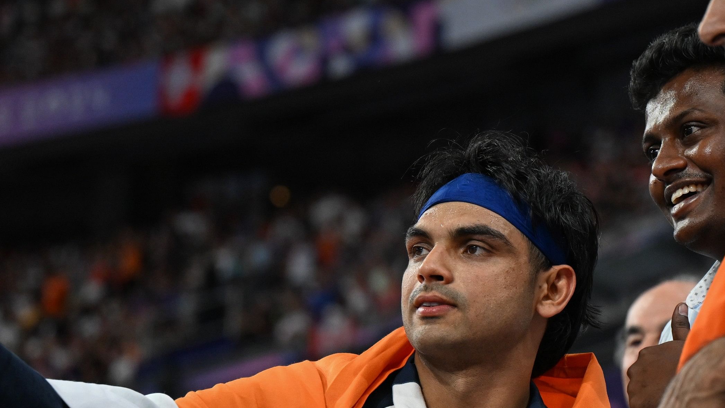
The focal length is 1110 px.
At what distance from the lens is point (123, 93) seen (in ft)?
58.5

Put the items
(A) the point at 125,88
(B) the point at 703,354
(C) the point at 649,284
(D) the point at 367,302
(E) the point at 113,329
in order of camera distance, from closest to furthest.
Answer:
(B) the point at 703,354 < (C) the point at 649,284 < (D) the point at 367,302 < (E) the point at 113,329 < (A) the point at 125,88

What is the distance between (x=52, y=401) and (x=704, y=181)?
56.7 inches

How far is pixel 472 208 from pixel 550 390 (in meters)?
0.51

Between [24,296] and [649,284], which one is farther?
[24,296]

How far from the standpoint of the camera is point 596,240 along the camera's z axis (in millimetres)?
3005

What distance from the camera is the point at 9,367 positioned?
2.10m

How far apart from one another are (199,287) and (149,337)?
123cm

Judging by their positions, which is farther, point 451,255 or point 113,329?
point 113,329

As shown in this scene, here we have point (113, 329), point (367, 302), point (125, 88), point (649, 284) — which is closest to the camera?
point (649, 284)

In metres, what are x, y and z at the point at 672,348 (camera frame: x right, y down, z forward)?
(0.54, 0.25, 1.89)

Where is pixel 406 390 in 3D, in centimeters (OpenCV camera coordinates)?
(10, 44, 263)

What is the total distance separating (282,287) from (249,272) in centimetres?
115

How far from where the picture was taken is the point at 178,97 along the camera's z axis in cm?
1728

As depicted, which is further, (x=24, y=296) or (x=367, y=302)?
(x=24, y=296)

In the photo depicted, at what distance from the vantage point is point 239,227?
16969 mm

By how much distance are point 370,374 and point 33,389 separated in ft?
2.66

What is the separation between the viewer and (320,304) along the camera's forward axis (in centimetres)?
1199

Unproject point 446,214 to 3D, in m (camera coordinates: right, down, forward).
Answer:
(0.21, 0.03, 2.81)

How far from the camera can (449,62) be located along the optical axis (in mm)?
15697

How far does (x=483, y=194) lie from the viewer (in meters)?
2.84

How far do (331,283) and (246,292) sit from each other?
4.42ft

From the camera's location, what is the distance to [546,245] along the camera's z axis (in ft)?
9.46
